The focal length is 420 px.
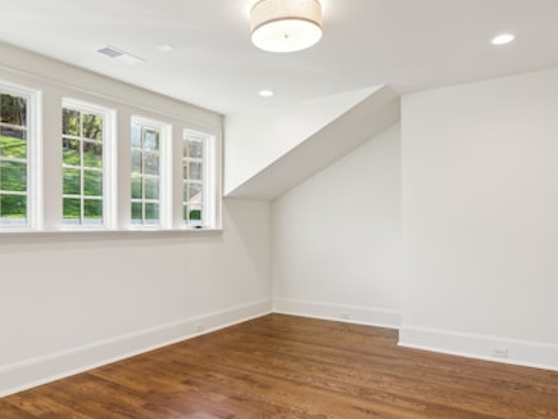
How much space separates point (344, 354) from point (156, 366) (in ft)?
5.99

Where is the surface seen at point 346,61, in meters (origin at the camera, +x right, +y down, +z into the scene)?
(0.54, -1.21, 3.60)

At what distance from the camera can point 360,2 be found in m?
2.66

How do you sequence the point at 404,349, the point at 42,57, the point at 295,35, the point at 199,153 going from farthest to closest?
the point at 199,153
the point at 404,349
the point at 42,57
the point at 295,35

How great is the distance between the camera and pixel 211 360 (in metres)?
3.91

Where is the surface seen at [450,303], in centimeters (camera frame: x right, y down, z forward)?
(168, 94, 428)

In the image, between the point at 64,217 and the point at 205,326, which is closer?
the point at 64,217

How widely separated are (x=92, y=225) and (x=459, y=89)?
375 cm

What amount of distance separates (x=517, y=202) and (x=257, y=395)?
9.45 feet

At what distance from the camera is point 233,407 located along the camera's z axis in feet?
9.51

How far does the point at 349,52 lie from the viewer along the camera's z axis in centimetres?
342

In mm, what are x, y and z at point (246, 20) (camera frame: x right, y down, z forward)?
(-224, -1251, 2857)

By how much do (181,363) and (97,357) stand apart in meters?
0.75

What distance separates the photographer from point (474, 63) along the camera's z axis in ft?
12.3

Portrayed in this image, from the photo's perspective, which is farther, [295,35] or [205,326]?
[205,326]

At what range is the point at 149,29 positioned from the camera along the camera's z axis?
2.95 m

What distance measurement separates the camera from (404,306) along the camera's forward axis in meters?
4.51

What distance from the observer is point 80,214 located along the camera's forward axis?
3.77m

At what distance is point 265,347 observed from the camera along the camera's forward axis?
4.37 m

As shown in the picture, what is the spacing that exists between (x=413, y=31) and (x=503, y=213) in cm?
197

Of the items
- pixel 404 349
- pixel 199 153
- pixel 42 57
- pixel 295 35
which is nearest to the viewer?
pixel 295 35

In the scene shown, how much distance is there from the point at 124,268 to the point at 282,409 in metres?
2.03

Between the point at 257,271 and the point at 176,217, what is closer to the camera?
the point at 176,217
